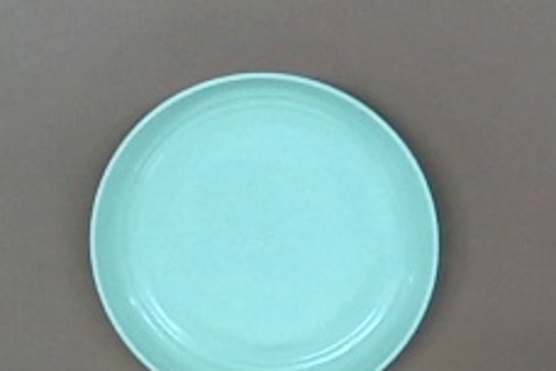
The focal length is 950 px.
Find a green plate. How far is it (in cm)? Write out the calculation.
Pixel: (262, 240)
Opposite edges: (89, 244), (440, 244)
Span in the image = 440 - 89 = 351 px
Physical span ≈ 20.0 cm
Depth = focal length * physical span / span in the image = 950 * 20.0 / 351 = 54.1 cm
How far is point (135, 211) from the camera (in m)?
0.550
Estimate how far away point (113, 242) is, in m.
0.549
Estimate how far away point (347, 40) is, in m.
0.539
